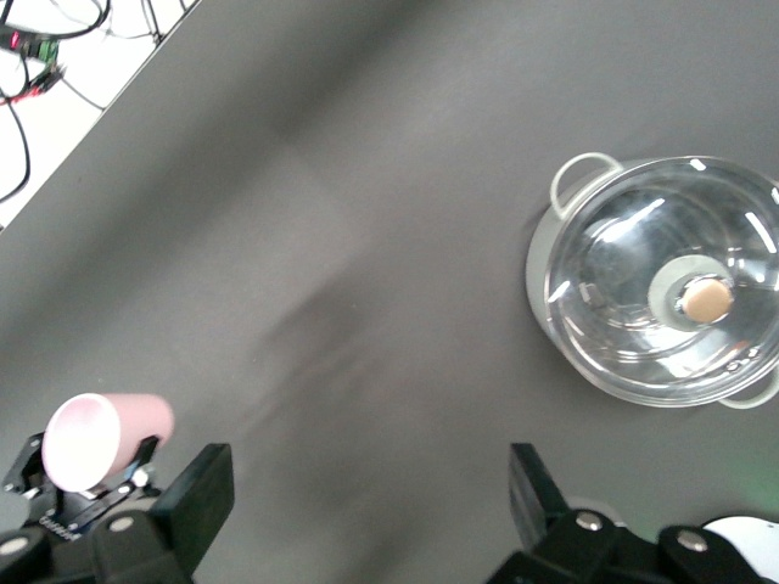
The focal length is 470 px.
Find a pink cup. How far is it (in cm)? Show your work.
Location: (93, 437)
Opposite edges: (83, 394), (124, 467)
Size in pixels = √((124 - 83)² + (467 - 394)²) = 84 px
Real size ≈ 6.8 cm
Depth = focal length × real size / size in pixels = 470 × 6.8 / 84 = 38.0 cm
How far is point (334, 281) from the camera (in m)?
0.615
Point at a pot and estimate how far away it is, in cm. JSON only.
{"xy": [679, 280], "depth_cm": 39.1}
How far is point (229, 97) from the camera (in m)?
0.589
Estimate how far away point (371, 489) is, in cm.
66.5
